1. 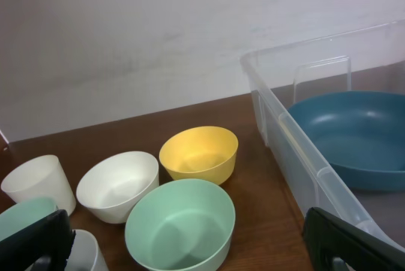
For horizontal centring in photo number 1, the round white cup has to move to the right.
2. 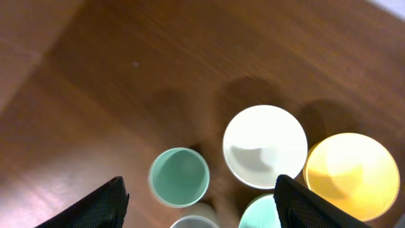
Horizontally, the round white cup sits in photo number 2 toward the right.
